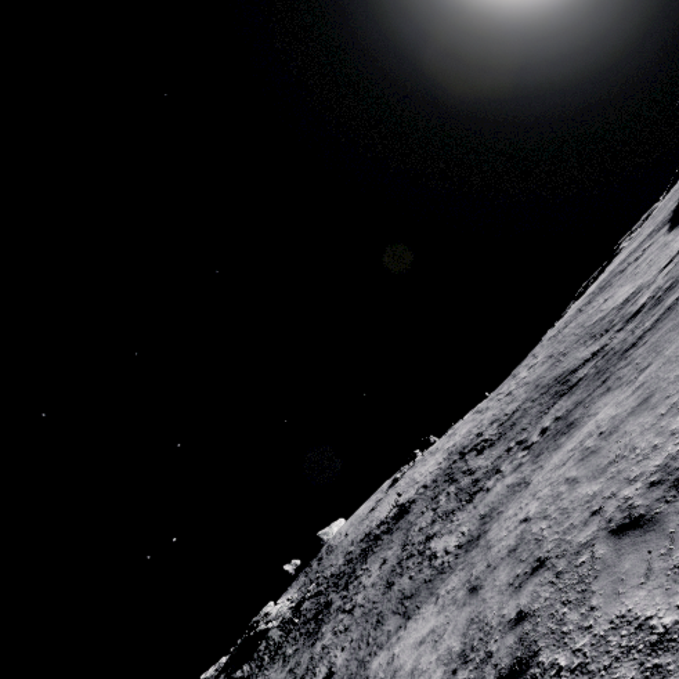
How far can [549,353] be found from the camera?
100ft

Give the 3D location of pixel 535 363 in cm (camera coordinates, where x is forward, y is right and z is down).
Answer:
(3279, 1505, 185)

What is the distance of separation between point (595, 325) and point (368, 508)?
37.9m

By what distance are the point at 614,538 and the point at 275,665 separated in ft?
119

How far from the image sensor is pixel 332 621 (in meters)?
26.6

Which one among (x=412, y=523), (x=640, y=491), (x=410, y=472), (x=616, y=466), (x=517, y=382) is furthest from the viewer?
(x=410, y=472)

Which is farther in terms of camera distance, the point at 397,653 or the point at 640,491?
the point at 397,653

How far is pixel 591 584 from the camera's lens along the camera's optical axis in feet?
17.5

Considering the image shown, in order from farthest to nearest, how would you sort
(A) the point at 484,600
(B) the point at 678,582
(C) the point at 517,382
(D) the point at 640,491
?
(C) the point at 517,382, (A) the point at 484,600, (D) the point at 640,491, (B) the point at 678,582

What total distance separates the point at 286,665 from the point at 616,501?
31.2 metres

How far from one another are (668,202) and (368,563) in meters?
41.6

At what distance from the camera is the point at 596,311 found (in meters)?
27.3

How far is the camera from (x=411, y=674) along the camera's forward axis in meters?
9.95

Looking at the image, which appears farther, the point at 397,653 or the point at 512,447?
the point at 512,447

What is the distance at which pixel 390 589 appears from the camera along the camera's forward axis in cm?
1969

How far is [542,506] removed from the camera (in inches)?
376

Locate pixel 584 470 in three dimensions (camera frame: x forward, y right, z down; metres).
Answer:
(8.76, 5.06, 2.72)

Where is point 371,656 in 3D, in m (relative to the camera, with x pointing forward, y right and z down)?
(15.64, 1.20, 11.41)

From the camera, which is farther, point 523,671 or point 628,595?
point 523,671

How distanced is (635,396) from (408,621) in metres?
10.8

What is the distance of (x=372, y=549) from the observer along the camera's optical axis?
3359cm

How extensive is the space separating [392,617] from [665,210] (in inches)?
1561

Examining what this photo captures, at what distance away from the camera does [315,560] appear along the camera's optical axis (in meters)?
55.4
